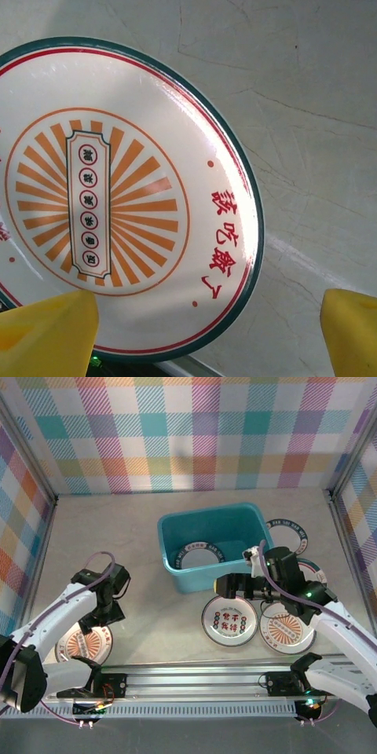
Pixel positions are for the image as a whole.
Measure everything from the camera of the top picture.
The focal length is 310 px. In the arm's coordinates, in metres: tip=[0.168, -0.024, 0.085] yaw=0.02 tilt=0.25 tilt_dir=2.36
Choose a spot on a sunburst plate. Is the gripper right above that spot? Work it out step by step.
Sunburst plate: pixel (109, 197)
Where the gripper would land: (229, 228)
Error right in the picture ≈ -0.067 m
Error up in the picture ≈ 0.010 m
Picture right, in the arm's axes = (cos(yaw), sin(yaw)) = (cos(0.02), sin(0.02)) = (1.000, 0.020)
Picture up, in the arm's axes = (-sin(yaw), cos(yaw)) = (-0.020, 1.000)
Move = error right × picture right + error up × picture up = -0.067 × (1.000, 0.020) + 0.010 × (-0.020, 1.000) = (-0.067, 0.009) m
Target = tip + move = (0.168, -0.024) + (-0.067, 0.009) = (0.101, -0.015) m
Distance to move = √((-0.067)² + 0.009²) = 0.068 m
Lined up (within 0.02 m)? 0.068 ≥ 0.02, so no
